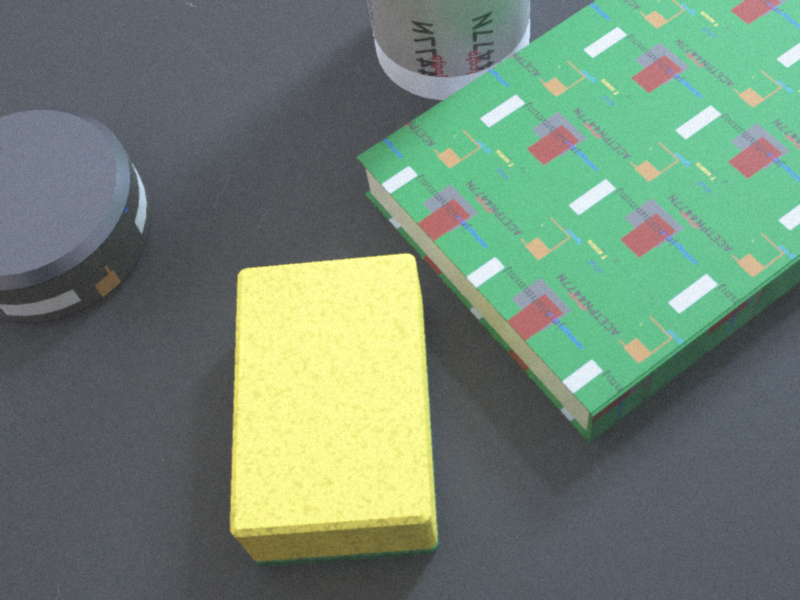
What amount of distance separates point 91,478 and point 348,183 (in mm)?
154

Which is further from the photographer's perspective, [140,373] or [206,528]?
[140,373]

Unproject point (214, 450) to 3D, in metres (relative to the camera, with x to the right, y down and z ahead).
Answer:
(-0.068, 0.055, 0.395)

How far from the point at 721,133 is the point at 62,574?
0.289 meters

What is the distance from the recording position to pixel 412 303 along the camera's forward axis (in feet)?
1.219

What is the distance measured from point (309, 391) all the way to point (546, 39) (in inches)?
7.11

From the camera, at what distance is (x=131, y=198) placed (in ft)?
1.374

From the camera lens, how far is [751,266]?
0.379 m

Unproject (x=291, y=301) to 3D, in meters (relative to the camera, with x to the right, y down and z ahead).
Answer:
(-0.038, 0.001, 0.377)

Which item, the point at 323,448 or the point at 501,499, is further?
the point at 501,499

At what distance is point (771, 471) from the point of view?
370mm

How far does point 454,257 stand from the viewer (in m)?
0.393

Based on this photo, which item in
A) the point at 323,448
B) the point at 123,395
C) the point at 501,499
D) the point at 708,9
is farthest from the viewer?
the point at 708,9

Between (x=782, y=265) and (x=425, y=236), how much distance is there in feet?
0.423

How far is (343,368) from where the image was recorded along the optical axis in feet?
1.188

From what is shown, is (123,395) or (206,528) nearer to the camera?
(206,528)

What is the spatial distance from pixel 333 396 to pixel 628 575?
11.5 centimetres

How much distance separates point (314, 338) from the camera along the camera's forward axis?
1.210ft

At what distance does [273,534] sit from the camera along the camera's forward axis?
0.339 m

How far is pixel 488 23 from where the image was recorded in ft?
1.395

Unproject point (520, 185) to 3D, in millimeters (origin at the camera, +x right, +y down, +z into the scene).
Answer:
(45, -43, 405)

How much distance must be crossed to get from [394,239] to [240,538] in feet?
0.465

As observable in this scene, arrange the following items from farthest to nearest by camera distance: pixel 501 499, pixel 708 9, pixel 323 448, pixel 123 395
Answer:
pixel 708 9 → pixel 123 395 → pixel 501 499 → pixel 323 448
